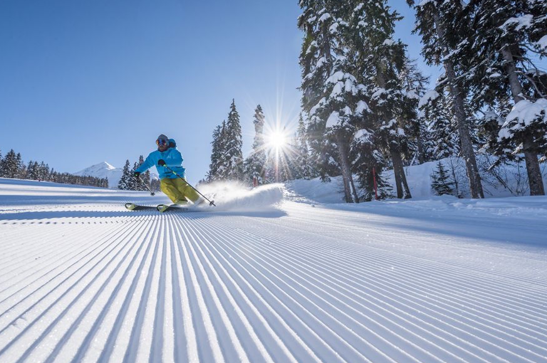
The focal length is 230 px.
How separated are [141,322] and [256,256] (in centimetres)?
128

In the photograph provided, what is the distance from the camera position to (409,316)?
3.75 ft

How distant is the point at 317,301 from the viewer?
4.24 feet

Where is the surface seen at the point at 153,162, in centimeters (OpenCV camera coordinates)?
(-411, -64, 819)

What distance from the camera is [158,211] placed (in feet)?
22.5

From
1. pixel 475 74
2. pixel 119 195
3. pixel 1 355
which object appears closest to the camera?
pixel 1 355

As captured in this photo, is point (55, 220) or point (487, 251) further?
point (55, 220)

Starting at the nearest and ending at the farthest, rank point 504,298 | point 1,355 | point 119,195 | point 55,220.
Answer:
point 1,355 < point 504,298 < point 55,220 < point 119,195

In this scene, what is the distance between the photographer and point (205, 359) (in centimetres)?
82

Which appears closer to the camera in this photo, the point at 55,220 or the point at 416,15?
the point at 55,220

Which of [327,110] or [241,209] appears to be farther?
[327,110]

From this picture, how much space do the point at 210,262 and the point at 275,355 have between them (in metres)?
1.25

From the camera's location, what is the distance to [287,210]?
7.02 m

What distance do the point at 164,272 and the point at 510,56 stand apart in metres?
12.7

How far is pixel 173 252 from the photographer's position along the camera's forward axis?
2.28 meters

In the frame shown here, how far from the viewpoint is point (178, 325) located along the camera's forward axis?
3.31 ft

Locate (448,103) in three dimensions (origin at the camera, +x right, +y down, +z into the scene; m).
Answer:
(8.61, -3.81, 11.37)

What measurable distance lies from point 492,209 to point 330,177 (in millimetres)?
14101

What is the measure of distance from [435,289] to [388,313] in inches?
20.4

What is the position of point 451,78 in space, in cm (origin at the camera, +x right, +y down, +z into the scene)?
(818, -474, 1061)

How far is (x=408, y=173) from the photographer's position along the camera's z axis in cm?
1742

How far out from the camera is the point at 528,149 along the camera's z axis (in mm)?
7943

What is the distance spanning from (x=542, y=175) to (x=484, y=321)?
17685mm
